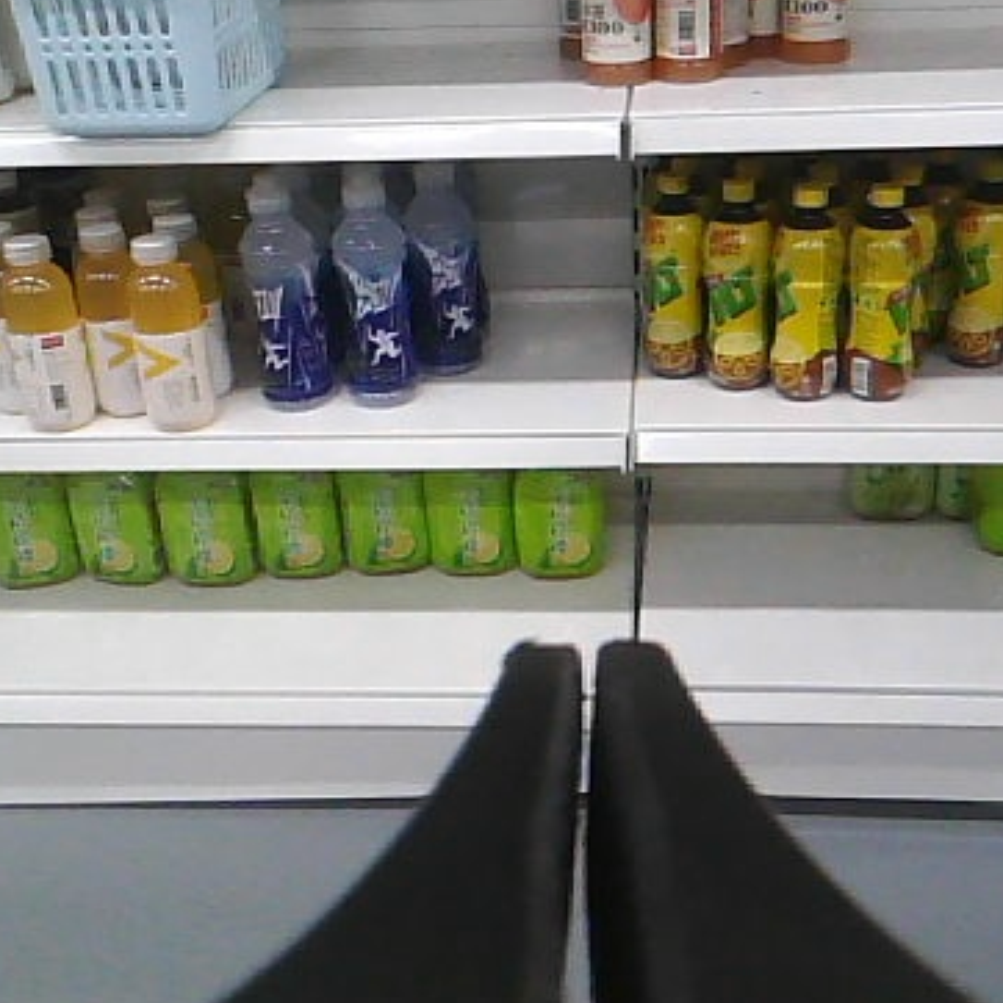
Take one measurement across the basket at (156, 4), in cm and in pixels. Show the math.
Physical size ≈ 20.9 cm
Edges: (10, 8), (262, 2)
Size in pixels = √((262 − 10)² + (8 − 2)²) = 252 px
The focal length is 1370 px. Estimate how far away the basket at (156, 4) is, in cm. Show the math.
Depth = focal length × physical size ÷ size in pixels = 1370 × 20.9 ÷ 252 = 113.6 cm
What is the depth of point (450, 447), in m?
1.290
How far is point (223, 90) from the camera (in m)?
1.149
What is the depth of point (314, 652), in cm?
140.9
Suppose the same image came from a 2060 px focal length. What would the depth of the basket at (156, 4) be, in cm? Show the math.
Depth = focal length × physical size ÷ size in pixels = 2060 × 20.9 ÷ 252 = 170.8 cm
